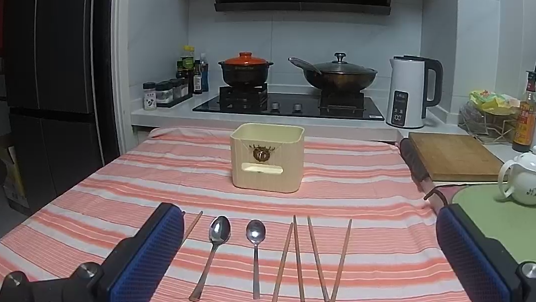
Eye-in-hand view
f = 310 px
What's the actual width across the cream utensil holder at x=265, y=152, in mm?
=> I'd put it at 166 millimeters.
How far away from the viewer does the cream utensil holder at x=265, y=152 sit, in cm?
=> I'd estimate 67.6 centimeters.
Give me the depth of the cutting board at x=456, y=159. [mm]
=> 702 millimeters or so.
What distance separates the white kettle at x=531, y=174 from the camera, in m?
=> Looks like 0.447 meters.
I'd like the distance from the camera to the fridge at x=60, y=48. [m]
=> That's 1.010 meters.
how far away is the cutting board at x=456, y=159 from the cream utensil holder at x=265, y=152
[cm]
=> I'd say 47.1 centimeters.
